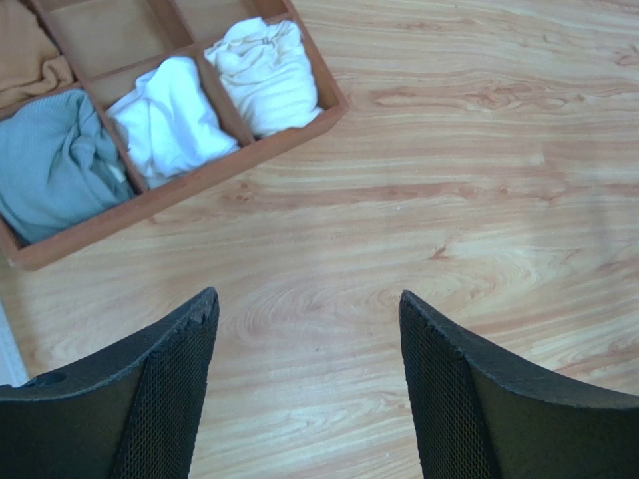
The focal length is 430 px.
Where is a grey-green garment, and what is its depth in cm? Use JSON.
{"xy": [43, 165], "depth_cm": 26.4}
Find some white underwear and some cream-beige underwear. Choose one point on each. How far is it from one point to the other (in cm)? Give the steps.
White underwear: pixel (170, 120), depth ≈ 31.2 cm
Cream-beige underwear: pixel (266, 75), depth ≈ 32.3 cm
Gap across the image ≈ 7.7 cm
Depth gap = 32.3 - 31.2 = 1.1 cm
Distance = √(gap across the image² + depth gap²) = √(7.7² + 1.1²) = 7.8 cm
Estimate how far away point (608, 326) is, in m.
0.48
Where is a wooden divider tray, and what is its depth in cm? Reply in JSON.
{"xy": [178, 189], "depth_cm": 30.0}
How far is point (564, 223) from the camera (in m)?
0.48
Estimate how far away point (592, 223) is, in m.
0.49
